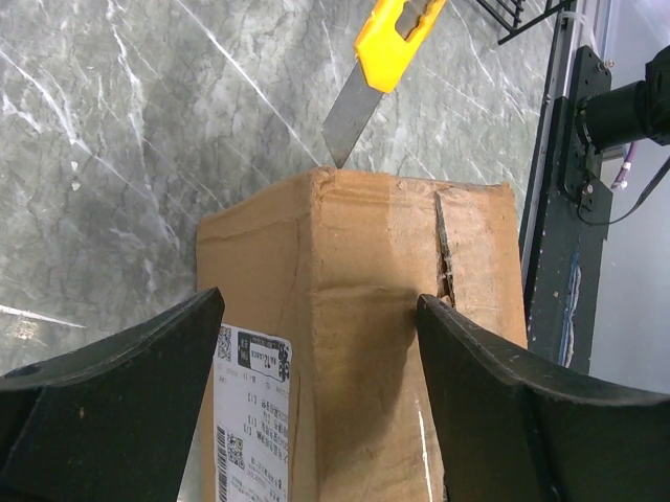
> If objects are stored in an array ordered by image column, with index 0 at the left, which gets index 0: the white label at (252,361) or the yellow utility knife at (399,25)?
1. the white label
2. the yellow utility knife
1
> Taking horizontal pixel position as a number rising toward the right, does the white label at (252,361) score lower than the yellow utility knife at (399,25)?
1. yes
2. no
1
